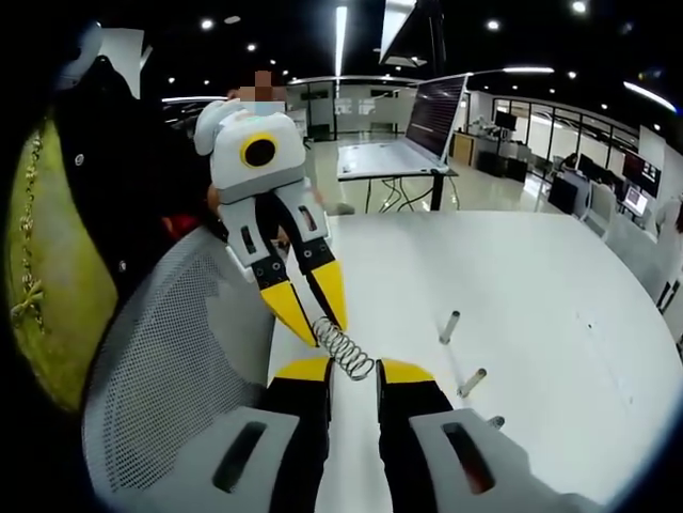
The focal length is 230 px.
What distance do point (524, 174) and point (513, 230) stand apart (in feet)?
15.900

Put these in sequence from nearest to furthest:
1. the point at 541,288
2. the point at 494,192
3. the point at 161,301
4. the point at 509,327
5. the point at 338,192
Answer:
the point at 161,301 → the point at 509,327 → the point at 541,288 → the point at 338,192 → the point at 494,192

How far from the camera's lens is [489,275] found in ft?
1.286

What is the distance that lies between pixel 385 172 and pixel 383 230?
139mm

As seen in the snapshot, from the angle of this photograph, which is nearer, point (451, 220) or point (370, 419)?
point (370, 419)

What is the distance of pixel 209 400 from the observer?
0.645ft

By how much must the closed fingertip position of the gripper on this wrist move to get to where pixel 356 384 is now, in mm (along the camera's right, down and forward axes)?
(3, 89, 122)

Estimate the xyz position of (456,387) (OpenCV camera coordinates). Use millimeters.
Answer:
(132, 159, 229)

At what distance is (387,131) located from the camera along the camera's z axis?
4.841m

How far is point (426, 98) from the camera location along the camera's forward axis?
525 millimetres

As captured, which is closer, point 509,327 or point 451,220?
point 509,327

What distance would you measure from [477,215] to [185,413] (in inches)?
30.99

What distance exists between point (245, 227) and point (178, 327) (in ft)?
0.527

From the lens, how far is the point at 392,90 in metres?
4.335

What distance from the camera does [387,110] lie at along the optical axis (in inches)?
179.94

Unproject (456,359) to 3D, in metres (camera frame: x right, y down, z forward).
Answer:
(0.143, 0.134, 0.262)

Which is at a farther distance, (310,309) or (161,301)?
(310,309)

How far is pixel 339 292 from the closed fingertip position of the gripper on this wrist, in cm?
5.0

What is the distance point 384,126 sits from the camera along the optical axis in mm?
4802

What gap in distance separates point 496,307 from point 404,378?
0.336m

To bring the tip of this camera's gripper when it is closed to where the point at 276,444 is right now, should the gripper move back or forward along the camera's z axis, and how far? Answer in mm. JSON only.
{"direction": "back", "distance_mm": 81}

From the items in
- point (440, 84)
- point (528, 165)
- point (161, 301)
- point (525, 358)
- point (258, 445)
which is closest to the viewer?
point (258, 445)

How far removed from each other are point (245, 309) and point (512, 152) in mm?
5525

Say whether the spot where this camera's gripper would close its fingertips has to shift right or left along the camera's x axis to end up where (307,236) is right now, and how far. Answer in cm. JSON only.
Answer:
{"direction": "left", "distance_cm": 3.6}

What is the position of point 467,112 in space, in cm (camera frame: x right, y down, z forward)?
(307.6, -389.0, 441.8)

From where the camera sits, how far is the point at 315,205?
0.180 metres

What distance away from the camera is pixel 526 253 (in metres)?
0.445
